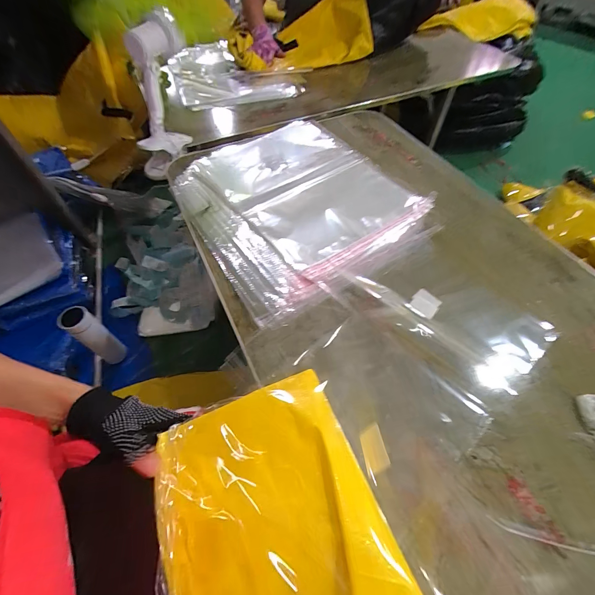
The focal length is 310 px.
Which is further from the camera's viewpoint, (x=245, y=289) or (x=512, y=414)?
(x=245, y=289)

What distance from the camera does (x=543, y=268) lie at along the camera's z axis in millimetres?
539

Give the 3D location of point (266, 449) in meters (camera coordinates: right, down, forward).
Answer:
(-0.029, 0.139, 0.283)

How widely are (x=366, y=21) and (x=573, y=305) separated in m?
0.996

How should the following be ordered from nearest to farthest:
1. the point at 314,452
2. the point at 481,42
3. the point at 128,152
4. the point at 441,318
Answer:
the point at 314,452
the point at 441,318
the point at 128,152
the point at 481,42

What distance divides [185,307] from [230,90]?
681 mm

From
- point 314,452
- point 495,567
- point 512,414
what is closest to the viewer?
point 314,452

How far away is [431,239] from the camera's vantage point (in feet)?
1.889

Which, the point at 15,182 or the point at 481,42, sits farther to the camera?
the point at 481,42

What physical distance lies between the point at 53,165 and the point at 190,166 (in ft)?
3.005

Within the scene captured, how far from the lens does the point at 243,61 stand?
95.6cm

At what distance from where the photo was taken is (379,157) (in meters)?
0.749

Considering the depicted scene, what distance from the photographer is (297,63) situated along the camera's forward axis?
993 millimetres

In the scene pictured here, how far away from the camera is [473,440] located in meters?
0.379

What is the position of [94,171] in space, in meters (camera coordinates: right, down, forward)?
(-0.884, -0.549, 1.342)

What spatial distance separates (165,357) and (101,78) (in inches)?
43.84

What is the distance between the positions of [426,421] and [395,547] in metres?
0.179

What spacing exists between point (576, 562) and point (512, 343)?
0.820 feet

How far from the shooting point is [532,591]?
30.1cm

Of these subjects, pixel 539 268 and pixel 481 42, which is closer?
pixel 539 268

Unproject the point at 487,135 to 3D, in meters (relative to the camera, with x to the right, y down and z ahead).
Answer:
(0.935, -0.796, 1.519)

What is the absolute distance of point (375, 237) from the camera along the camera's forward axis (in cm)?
57.3

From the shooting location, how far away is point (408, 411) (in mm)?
401
